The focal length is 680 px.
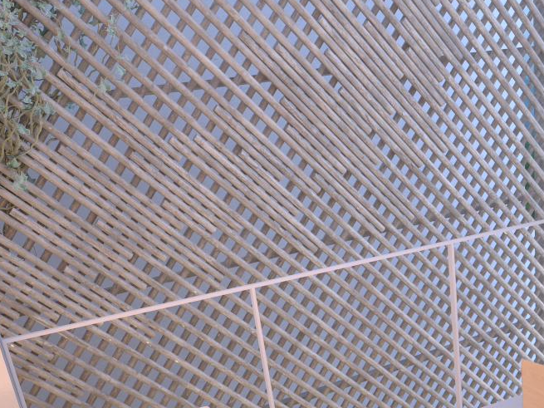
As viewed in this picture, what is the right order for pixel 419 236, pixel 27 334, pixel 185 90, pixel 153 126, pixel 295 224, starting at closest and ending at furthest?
pixel 27 334
pixel 185 90
pixel 295 224
pixel 419 236
pixel 153 126

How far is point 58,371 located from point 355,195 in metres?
1.70

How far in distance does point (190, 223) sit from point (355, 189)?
0.90 meters

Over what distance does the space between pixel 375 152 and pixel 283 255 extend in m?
0.72

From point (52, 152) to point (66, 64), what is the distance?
0.33m

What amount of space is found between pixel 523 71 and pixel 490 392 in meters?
1.82

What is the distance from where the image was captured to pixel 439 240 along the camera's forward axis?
3925mm

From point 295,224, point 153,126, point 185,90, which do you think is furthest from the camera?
point 153,126

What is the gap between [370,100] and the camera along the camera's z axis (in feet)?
12.1

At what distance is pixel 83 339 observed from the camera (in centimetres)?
305

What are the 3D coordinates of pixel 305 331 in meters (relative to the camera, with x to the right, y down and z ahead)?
(0.17, 0.63, 3.50)

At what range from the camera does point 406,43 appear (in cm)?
386

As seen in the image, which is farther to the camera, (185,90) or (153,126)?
(153,126)

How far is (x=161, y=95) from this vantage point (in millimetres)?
3192

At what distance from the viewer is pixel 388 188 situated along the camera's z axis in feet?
12.3

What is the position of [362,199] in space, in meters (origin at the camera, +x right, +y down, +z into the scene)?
(0.46, -0.02, 3.66)

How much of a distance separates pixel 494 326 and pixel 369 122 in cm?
145

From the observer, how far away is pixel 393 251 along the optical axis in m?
3.76

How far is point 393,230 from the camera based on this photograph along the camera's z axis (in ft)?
12.3

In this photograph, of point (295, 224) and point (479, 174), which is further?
point (479, 174)

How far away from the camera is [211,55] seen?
11.1 ft

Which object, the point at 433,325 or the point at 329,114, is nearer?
the point at 329,114

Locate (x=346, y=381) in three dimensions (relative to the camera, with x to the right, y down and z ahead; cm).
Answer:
(40, 92, 362)
